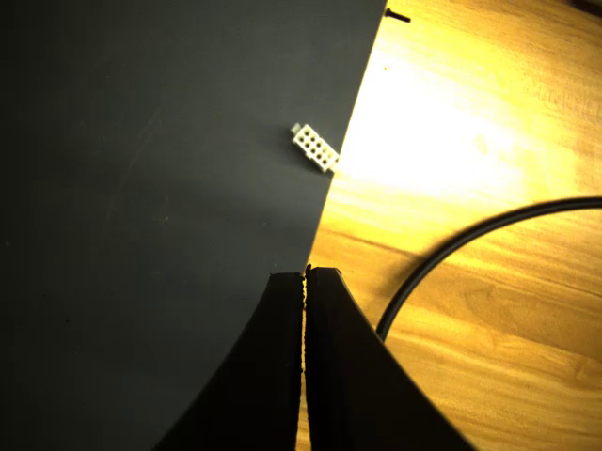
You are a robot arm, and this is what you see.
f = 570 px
Going straight from the surface at (438, 248) to the surface at (81, 383) covers 7 inches.
The z-distance from the camera to the surface at (261, 188) is 10 inches.
The camera sees the surface at (438, 248) at a depth of 11 inches.
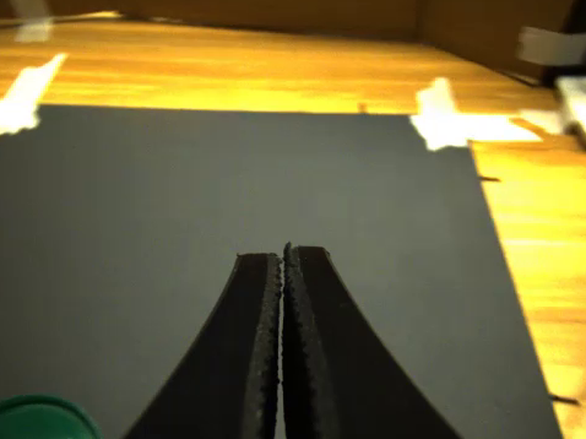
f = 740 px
Going straight from the surface at (524, 285) to the surface at (156, 228) covers 8 inches.
The z-distance from the camera to the surface at (156, 228) is 16 inches.
The camera sees the surface at (438, 366) at a depth of 15 inches.
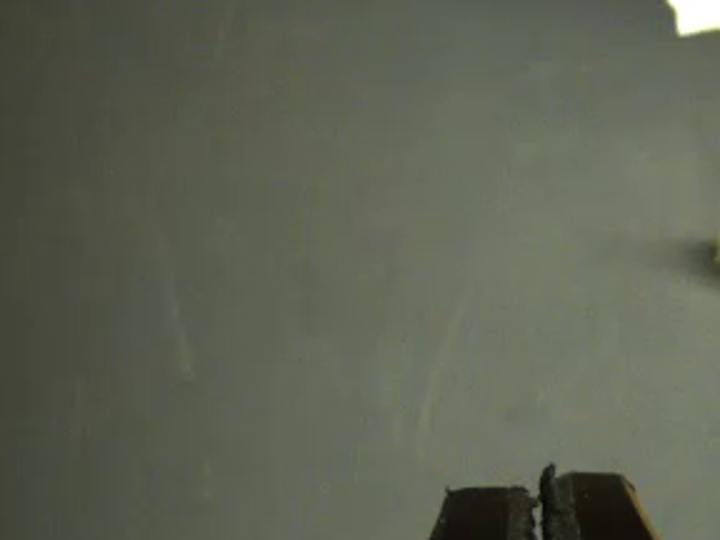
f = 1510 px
Going straight from the surface at (63, 378) to the surface at (163, 28) covers 4 inches.
The z-distance from the camera to the surface at (201, 388) is 12 inches.
The camera sees the surface at (381, 468) at a depth of 12 inches.
